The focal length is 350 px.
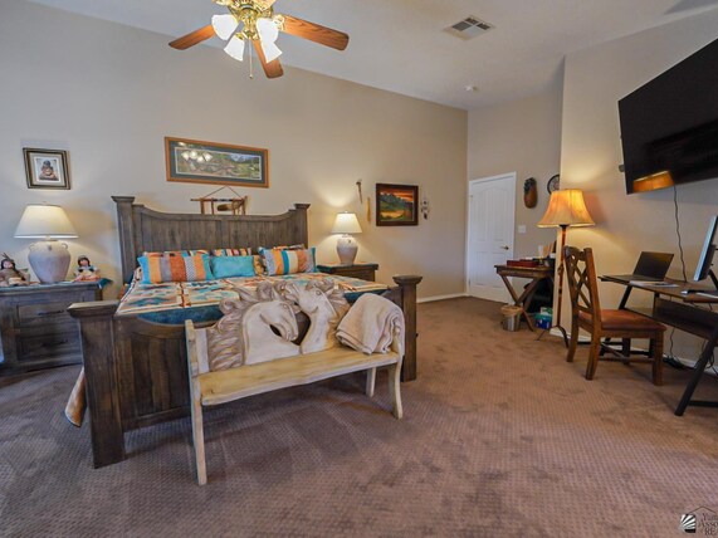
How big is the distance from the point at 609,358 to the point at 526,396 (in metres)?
0.98

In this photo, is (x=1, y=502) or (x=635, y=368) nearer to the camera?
(x=1, y=502)

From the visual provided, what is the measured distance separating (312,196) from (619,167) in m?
3.34

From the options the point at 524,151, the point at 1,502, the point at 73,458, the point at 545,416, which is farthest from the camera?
the point at 524,151

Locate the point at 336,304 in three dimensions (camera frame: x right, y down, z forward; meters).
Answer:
(-0.16, 0.25, 2.40)

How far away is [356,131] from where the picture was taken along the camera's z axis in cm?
486

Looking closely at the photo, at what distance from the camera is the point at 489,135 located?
18.5 ft

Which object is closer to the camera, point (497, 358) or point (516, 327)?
point (497, 358)

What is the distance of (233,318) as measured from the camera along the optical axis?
2.02m

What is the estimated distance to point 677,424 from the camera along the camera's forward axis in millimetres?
2167

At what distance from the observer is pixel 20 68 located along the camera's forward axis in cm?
302

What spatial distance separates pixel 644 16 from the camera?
3.14 m

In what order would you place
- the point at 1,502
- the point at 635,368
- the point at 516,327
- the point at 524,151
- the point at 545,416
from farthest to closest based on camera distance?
the point at 524,151 > the point at 516,327 > the point at 635,368 > the point at 545,416 > the point at 1,502

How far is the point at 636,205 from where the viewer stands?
11.2 ft

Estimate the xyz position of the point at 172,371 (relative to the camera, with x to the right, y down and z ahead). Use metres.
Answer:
(-1.06, 0.58, 1.97)

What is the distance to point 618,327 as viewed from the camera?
8.80 feet

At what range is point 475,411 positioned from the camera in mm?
2312

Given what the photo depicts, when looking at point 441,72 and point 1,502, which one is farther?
point 441,72

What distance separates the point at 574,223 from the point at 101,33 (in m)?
4.96

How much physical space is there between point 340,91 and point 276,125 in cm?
107

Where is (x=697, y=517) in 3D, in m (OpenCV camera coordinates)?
(1.39, 1.02, 1.47)

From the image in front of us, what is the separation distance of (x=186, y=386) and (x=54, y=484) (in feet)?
2.20

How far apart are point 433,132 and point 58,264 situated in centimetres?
506
